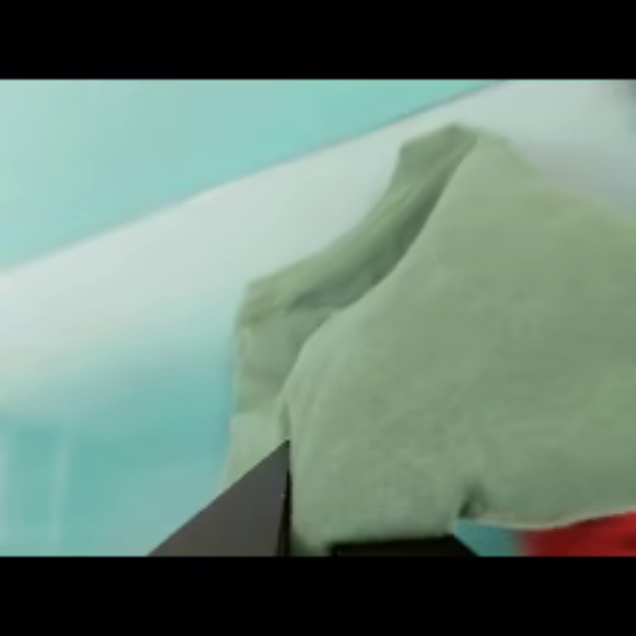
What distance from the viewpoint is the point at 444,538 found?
0.108 metres

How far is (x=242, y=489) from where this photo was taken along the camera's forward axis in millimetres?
131
